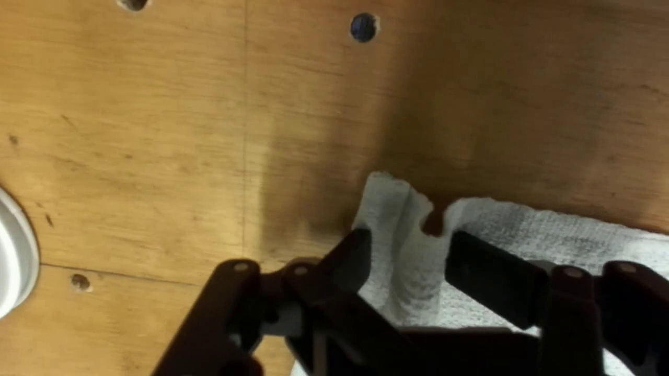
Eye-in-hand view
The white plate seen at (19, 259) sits 0.171 m from the camera.
